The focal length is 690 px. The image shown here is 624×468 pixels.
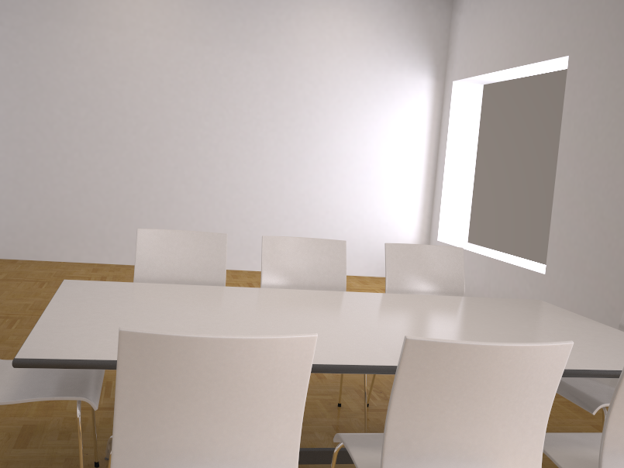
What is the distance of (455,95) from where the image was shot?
8.29m

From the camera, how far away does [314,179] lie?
8.24 m

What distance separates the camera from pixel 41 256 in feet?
25.0

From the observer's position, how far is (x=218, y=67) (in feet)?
25.6

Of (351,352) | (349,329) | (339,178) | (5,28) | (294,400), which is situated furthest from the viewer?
(339,178)

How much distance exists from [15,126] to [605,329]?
21.2 feet

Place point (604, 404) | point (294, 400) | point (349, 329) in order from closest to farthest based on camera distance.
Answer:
point (294, 400) → point (349, 329) → point (604, 404)

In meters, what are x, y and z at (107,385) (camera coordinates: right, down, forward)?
(-1.15, 0.85, 3.86)

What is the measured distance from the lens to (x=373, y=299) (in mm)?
3272

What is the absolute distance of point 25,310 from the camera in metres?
5.37

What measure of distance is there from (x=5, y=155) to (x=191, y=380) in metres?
6.63

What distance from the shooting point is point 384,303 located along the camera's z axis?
3203 millimetres

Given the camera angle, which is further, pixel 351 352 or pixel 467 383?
pixel 351 352

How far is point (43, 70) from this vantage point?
24.2ft

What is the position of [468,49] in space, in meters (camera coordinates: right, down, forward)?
(1.80, -2.13, 7.90)

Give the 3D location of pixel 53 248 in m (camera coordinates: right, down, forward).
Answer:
(-2.91, 0.16, 7.63)

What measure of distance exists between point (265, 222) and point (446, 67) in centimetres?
294

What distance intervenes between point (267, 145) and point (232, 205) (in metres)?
0.82

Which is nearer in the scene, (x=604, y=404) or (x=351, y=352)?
(x=351, y=352)

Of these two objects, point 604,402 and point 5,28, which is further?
point 5,28

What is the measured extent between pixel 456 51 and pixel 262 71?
2337 mm

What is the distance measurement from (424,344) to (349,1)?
7023mm

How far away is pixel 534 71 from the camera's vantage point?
7.05 metres
